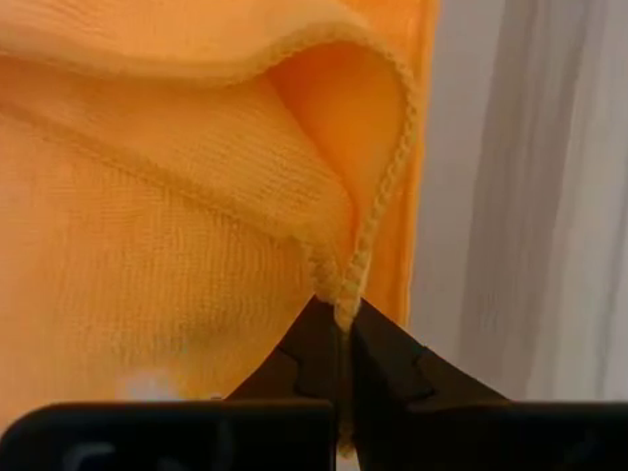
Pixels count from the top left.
### Looking at this photo, what's the depth of pixel column 30, row 74? A rough figure will do.
111 millimetres

### how far away is pixel column 306, row 218 from the camera in this shot
A rough figure will do.
117 millimetres

### Estimate the real-world distance between pixel column 224, row 227 and pixel column 575, row 128. A rough figure will do.
115 millimetres

### What's the 3D distance pixel column 552, row 263 to pixel column 14, row 308? A rough figure will do.
162 millimetres

### Is pixel column 224, row 227 more in the foreground than pixel column 575, row 128? (Y/N)
Y

### Range to pixel column 552, row 263? A rough figure will do.
140 millimetres

